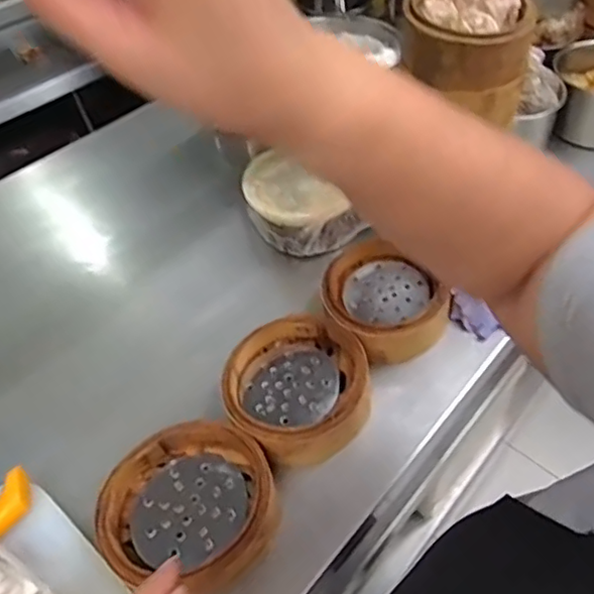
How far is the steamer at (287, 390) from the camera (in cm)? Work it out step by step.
Endpoints: (297, 314), (297, 468)
Physical size ≈ 15.7 cm
Size in the image = 468 - 314 = 154 px
Focal length ≈ 580 px
Depth = focal length * physical size / size in the image = 580 * 15.7 / 154 = 59.1 cm
